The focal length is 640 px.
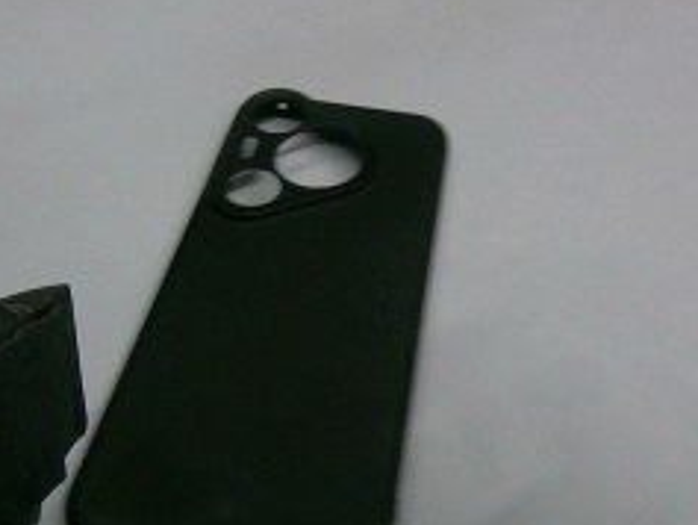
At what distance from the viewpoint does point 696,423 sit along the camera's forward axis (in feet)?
0.570

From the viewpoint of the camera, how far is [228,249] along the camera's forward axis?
19.5 centimetres

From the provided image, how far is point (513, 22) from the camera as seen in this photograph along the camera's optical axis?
29.0cm

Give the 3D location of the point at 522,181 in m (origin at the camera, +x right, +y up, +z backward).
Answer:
(0.061, 0.028, -0.229)

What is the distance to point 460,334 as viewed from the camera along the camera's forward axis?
0.620 ft

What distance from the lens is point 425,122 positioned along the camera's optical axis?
0.778 feet

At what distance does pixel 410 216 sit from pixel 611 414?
0.269 feet

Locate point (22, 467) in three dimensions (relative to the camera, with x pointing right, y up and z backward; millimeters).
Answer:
(-38, -24, -73)

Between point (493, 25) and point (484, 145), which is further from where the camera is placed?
point (493, 25)

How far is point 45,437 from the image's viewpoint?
0.078 metres

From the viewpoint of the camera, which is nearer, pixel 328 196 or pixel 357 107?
pixel 328 196

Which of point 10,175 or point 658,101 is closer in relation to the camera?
point 10,175

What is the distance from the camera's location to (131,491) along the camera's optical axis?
149mm

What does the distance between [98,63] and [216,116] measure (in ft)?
0.203

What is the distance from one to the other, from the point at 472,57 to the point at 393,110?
0.056m

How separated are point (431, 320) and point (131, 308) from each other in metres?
0.090

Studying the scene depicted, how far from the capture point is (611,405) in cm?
17.6

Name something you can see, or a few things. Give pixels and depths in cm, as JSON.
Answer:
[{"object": "black case", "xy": [281, 334], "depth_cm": 17.5}]
